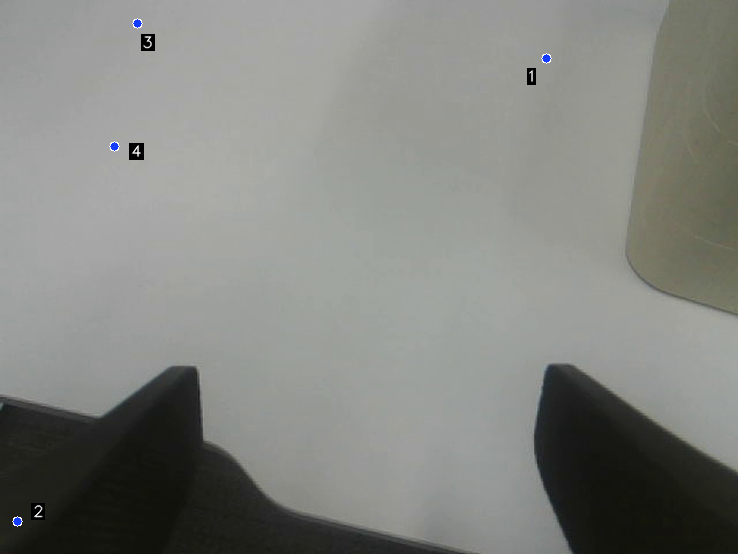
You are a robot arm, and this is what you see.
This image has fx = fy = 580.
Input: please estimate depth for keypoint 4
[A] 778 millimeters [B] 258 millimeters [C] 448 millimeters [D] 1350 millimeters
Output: [C]
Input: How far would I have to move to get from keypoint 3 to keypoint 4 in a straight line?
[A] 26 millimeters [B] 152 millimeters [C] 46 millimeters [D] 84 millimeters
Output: [B]
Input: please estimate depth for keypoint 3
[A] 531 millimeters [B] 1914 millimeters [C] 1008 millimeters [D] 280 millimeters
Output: [A]
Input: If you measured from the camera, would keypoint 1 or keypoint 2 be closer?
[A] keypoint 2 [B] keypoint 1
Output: [A]
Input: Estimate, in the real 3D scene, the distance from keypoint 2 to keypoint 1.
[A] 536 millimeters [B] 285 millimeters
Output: [A]
